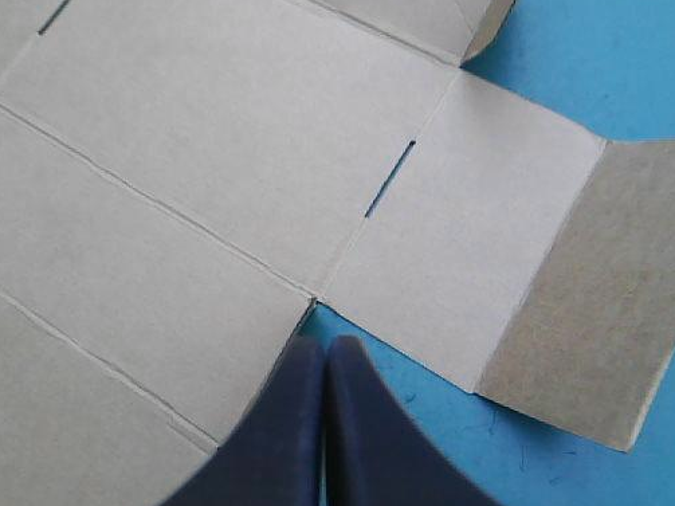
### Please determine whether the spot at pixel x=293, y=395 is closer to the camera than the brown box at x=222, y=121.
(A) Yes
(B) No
A

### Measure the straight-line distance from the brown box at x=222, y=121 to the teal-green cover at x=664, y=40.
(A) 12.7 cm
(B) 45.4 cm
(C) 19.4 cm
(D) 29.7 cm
D

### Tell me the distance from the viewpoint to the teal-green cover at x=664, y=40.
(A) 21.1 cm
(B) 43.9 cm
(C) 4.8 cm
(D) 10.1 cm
B

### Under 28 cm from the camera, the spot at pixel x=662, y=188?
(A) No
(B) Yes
A

